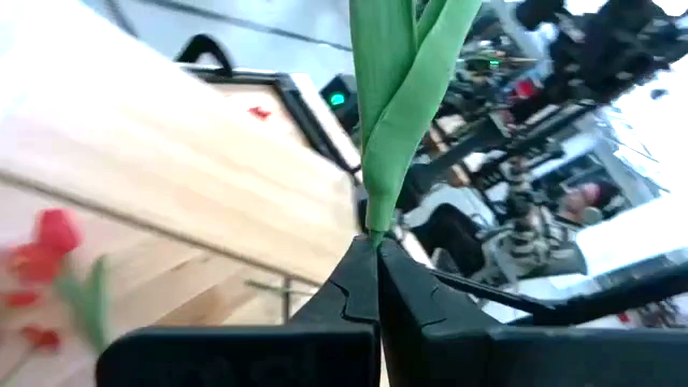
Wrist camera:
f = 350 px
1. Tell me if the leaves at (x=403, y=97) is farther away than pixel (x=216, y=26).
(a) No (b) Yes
a
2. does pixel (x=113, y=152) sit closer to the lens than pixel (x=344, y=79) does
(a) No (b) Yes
b
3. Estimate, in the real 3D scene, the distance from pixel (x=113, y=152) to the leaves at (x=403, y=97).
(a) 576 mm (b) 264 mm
b
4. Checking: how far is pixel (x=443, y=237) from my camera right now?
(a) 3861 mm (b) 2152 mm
b
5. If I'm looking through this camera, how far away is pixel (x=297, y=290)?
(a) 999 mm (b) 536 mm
b
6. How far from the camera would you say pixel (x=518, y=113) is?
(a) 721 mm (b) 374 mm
a
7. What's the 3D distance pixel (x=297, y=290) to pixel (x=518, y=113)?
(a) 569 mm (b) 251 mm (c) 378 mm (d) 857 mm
a
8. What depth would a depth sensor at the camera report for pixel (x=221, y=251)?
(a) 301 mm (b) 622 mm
a
